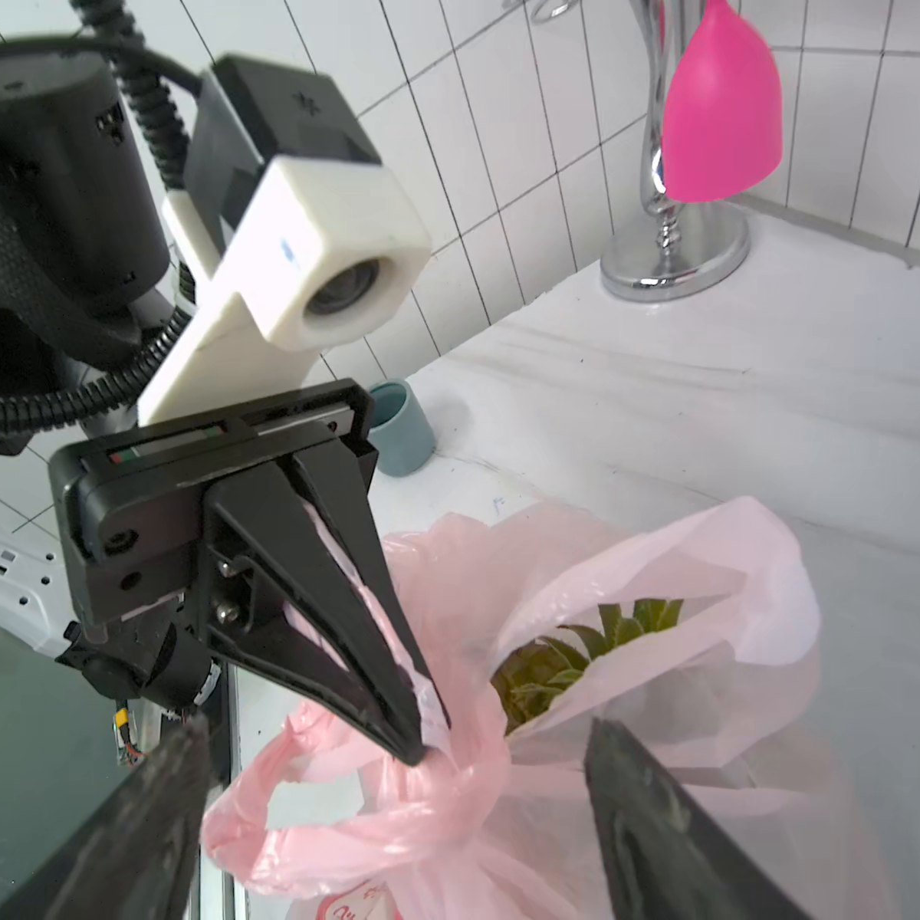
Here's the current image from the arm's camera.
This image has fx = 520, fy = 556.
TCP advance needed to reach the teal cup (cm) ... 42
